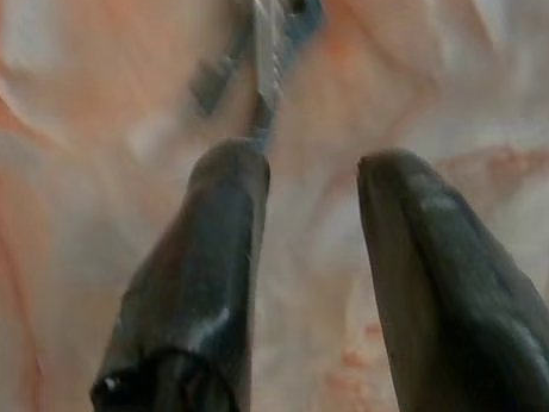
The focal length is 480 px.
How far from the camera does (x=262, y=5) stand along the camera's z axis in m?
0.147

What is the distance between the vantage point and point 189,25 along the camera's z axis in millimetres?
147

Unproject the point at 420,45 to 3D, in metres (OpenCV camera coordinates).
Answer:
(0.050, -0.055, 0.163)

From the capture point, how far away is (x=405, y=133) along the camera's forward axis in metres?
0.181

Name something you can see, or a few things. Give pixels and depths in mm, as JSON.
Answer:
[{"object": "keys", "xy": [272, 32], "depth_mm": 152}]

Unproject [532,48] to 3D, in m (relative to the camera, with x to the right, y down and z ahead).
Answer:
(0.093, -0.057, 0.171)

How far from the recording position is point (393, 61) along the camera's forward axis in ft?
0.539

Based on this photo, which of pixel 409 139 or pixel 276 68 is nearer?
pixel 276 68

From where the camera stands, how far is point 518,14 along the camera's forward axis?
163 millimetres

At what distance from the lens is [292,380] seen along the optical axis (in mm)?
249

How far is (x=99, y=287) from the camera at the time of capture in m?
0.197

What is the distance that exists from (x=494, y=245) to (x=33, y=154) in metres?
0.150

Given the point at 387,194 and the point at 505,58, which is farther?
the point at 505,58

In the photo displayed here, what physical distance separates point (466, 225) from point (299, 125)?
0.109 metres

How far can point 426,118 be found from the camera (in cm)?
18.0

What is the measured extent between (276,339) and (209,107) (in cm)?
12.0

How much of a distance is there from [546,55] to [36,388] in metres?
0.255

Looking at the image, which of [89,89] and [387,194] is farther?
[89,89]
